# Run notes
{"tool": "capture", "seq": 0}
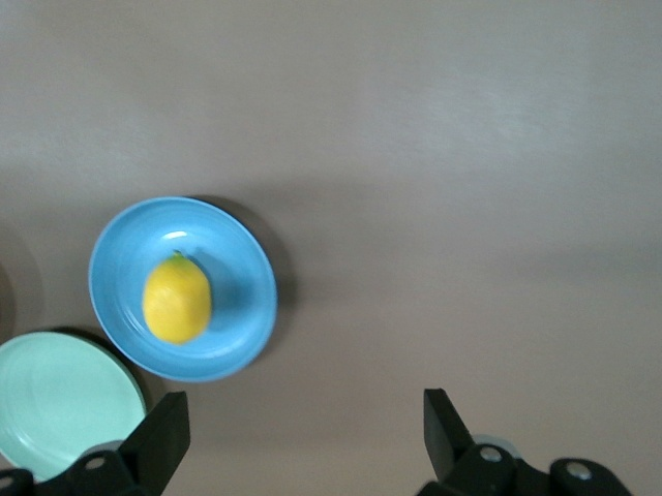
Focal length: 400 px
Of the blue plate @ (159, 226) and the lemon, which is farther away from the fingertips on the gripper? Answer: blue plate
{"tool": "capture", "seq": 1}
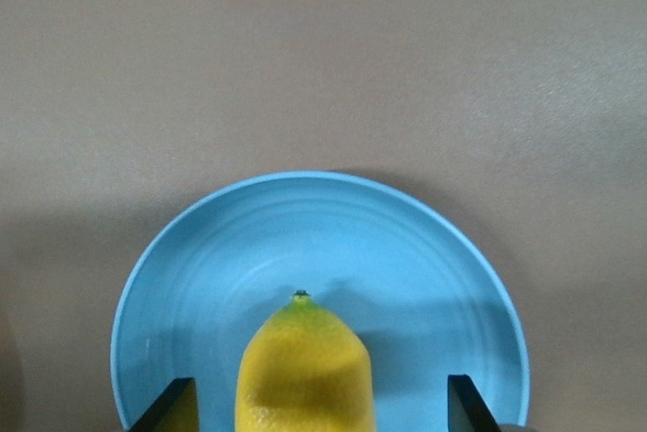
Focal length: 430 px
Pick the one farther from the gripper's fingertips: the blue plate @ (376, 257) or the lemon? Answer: blue plate
